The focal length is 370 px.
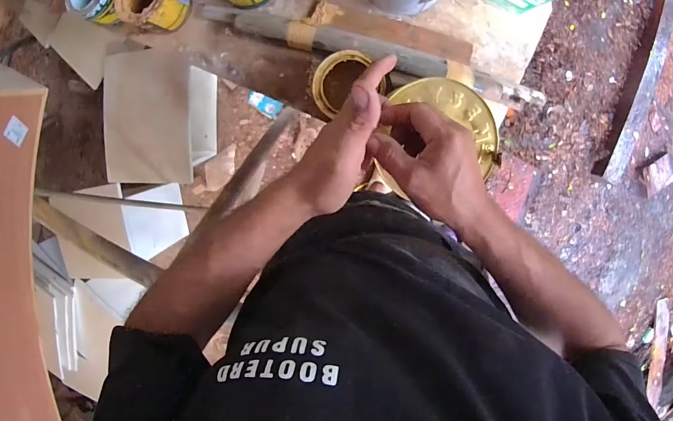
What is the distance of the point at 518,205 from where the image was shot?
1481mm

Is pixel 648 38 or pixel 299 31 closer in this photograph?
pixel 299 31

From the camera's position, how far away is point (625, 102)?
1401 millimetres

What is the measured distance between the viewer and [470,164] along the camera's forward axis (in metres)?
0.314

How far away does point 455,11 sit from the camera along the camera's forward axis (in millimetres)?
586

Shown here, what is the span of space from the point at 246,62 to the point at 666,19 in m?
2.221

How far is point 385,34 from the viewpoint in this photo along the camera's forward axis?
0.562 metres

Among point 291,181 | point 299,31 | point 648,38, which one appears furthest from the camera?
point 648,38

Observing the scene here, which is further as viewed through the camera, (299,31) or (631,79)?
(631,79)

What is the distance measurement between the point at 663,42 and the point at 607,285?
147.4 cm

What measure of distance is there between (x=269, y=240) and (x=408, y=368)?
164mm

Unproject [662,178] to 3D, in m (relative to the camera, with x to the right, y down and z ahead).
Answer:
(1.824, -0.132, 1.456)

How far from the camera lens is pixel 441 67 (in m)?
0.553

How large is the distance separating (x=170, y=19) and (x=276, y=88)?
0.801 ft

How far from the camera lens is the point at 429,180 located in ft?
1.007

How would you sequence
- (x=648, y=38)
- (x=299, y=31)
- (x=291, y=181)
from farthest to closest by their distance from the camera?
1. (x=648, y=38)
2. (x=299, y=31)
3. (x=291, y=181)

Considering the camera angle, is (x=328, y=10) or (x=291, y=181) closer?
(x=291, y=181)

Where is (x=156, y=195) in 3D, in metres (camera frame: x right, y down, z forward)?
(-0.685, -0.040, 1.268)

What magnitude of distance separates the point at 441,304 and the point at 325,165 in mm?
146

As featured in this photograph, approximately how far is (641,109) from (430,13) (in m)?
1.621

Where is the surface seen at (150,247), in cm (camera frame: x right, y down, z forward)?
(-67.7, 14.6, 119.6)

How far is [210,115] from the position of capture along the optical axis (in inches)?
54.00

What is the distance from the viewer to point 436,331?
248 mm
